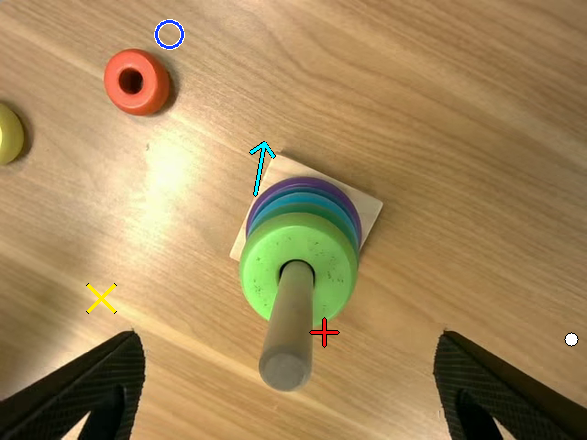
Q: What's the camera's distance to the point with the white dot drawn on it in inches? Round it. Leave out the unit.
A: 11
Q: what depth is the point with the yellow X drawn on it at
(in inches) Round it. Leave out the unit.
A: 12
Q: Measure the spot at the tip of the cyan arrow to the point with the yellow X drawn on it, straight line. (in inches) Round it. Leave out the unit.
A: 7
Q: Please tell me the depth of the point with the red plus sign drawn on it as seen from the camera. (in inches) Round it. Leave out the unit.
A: 11
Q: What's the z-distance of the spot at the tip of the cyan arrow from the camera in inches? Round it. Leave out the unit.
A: 10
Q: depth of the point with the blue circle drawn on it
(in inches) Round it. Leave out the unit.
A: 10
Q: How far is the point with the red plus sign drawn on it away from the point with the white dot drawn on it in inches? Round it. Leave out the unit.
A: 8
